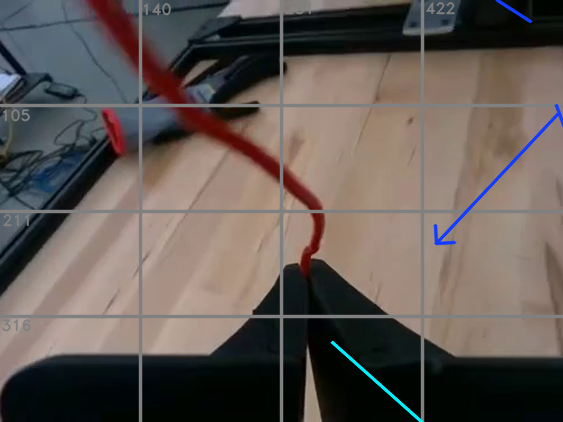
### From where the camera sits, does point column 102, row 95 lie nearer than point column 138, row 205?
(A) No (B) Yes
(A)

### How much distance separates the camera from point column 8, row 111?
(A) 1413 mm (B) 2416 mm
(B)

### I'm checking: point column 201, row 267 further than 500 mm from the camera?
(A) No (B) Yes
(A)

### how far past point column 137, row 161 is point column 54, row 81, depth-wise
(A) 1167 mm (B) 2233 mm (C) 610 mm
(B)

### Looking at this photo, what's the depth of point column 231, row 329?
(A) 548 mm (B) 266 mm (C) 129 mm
(B)

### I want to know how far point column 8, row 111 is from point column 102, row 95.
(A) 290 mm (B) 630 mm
(B)

